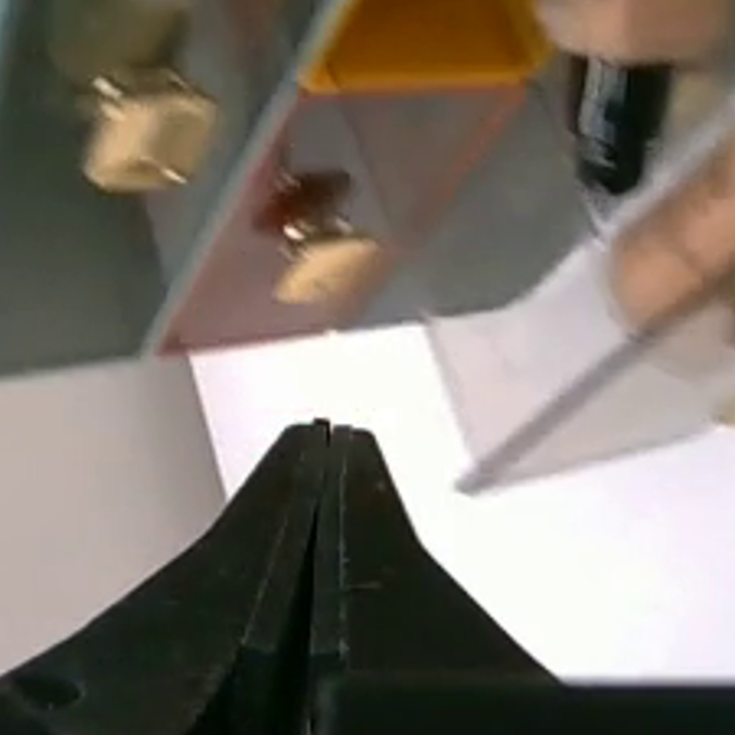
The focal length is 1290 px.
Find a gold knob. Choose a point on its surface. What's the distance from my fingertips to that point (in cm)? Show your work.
Where the fingertips would meet: at (327, 459), depth ≈ 14.9 cm
Gold knob: at (148, 122), depth ≈ 29.6 cm
Ahead = object depth − fingertip depth = 29.6 − 14.9 = 14.7 cm
Right of the fingertips ≈ -4.7 cm
Down from the fingertips ≈ -5.9 cm
Distance = √(ahead² + right² + down²) = √(14.7² + (-4.7)² + (-5.9)²) = 16.5 cm
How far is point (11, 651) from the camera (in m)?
0.831
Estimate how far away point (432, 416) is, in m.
0.603
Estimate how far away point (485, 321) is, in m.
0.553
